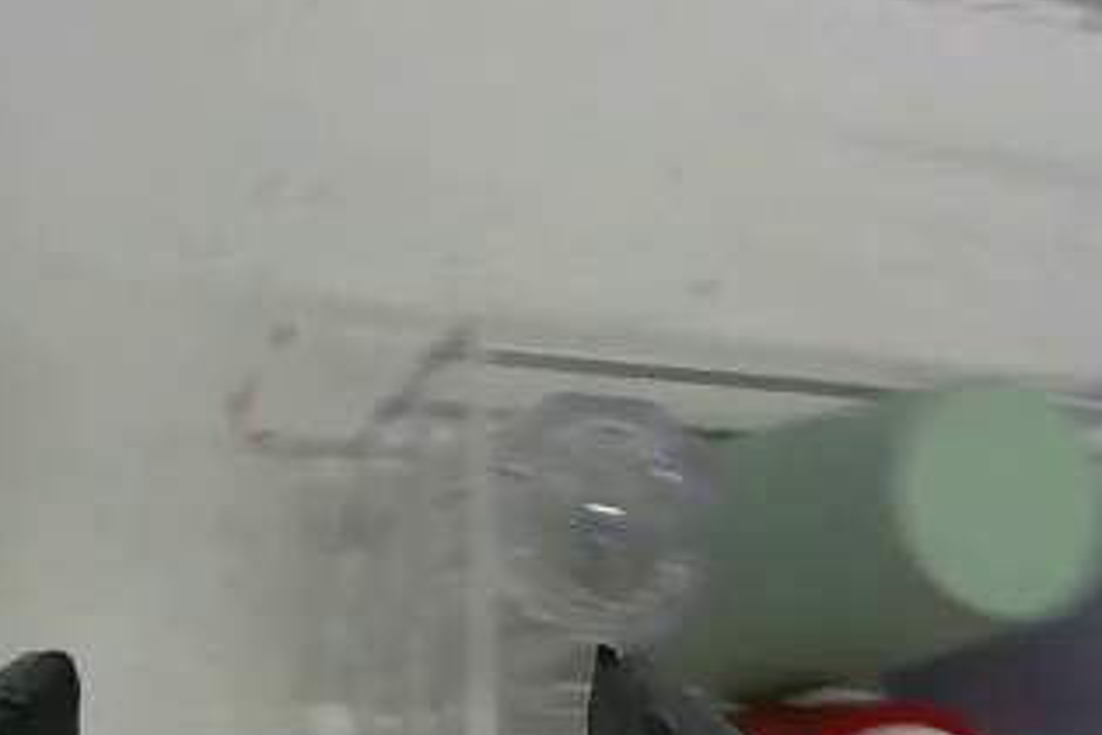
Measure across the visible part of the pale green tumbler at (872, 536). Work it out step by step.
Physical size: about 6.6 cm
Opposite edges: (840, 413), (906, 664)
Size in pixels = sqrt((906 - 840)^2 + (664 - 413)^2) = 260 px
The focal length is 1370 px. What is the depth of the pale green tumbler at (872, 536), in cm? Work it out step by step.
Depth = focal length * physical size / size in pixels = 1370 * 6.6 / 260 = 34.8 cm
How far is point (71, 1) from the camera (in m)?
0.455
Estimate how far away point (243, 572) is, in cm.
43.9
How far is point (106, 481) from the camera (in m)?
0.434
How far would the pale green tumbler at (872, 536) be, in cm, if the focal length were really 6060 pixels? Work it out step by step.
Depth = focal length * physical size / size in pixels = 6060 * 6.6 / 260 = 153.8 cm
